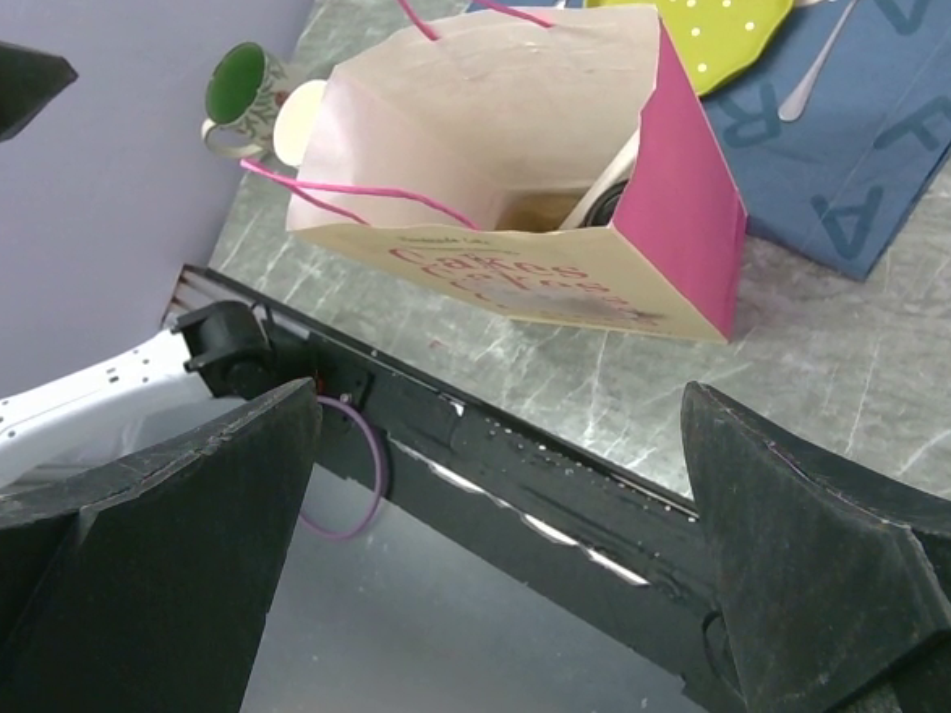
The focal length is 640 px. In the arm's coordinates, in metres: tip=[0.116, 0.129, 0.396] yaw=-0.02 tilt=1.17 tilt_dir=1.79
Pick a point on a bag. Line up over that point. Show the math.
Bag: pixel (494, 112)
Going straight down, the gripper lands at: (769, 447)
Gap right in the image ≈ -0.136 m
Gap up in the image ≈ 0.226 m
Image right, in the arm's axes = (cos(yaw), sin(yaw)) = (cos(-0.02), sin(-0.02)) = (1.000, -0.020)
Image up, in the arm's axes = (-sin(yaw), cos(yaw)) = (0.020, 1.000)
Move = gap right · image right + gap up · image up = -0.136 · (1.000, -0.020) + 0.226 · (0.020, 1.000) = (-0.131, 0.229) m
Target = tip + move = (0.116, 0.129) + (-0.131, 0.229) = (-0.015, 0.358) m
Distance to move = √((-0.131)² + 0.229²) = 0.264 m
Lined up already (within 0.02 m)? 0.264 ≥ 0.02, so no
